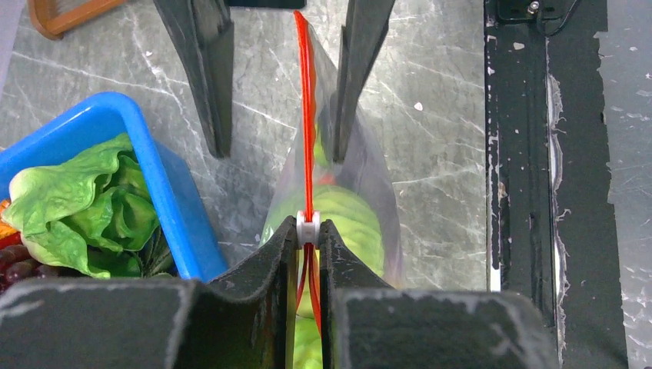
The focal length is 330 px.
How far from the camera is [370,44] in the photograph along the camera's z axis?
121mm

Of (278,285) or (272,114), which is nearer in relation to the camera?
(278,285)

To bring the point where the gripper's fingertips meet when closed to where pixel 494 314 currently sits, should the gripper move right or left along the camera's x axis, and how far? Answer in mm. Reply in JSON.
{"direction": "right", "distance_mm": 23}

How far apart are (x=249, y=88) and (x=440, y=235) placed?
0.30 metres

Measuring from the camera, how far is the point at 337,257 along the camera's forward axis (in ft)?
0.32

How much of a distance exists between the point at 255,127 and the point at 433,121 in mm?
216

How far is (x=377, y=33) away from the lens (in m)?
0.12

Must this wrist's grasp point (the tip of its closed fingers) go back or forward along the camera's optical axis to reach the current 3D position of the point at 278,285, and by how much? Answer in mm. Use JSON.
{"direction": "back", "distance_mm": 63}

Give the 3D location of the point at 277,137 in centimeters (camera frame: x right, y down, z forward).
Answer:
(-5.9, -6.0, 41.3)

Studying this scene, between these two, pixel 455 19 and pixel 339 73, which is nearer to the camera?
pixel 339 73

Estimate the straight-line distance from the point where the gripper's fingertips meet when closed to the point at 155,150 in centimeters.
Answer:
22.2

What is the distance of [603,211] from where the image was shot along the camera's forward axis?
0.33 m

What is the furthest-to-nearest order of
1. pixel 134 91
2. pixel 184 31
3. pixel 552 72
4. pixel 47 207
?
pixel 134 91
pixel 552 72
pixel 47 207
pixel 184 31

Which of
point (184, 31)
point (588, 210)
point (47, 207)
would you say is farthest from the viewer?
point (588, 210)

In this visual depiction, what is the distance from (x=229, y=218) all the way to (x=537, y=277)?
343 millimetres

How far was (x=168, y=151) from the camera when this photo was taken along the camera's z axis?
0.39 metres

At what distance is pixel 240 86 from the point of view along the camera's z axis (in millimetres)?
436

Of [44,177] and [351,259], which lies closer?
[351,259]

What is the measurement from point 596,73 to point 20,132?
76.3cm

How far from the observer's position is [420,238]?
36.0 centimetres

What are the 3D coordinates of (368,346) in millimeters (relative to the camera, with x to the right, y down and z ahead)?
(4, 15, 32)

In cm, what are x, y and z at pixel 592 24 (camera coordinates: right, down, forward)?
(29.2, -17.7, 35.8)

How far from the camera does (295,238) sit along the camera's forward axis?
0.407ft

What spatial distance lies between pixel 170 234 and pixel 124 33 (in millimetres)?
379

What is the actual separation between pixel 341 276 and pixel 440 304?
52 mm

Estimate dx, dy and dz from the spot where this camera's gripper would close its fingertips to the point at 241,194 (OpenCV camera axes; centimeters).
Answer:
(-9.7, -0.8, 26.0)

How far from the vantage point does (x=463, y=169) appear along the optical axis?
1.194 feet
